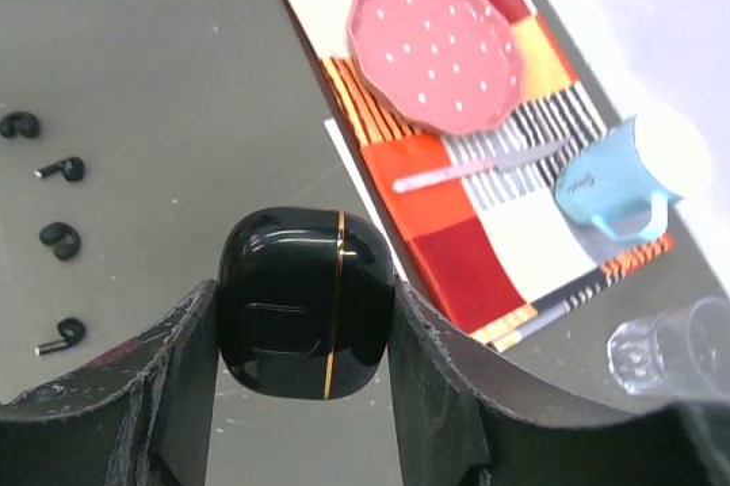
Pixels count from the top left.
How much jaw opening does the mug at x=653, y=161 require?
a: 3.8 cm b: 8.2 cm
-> b
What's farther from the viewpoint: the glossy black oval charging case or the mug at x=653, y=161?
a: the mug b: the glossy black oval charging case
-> a
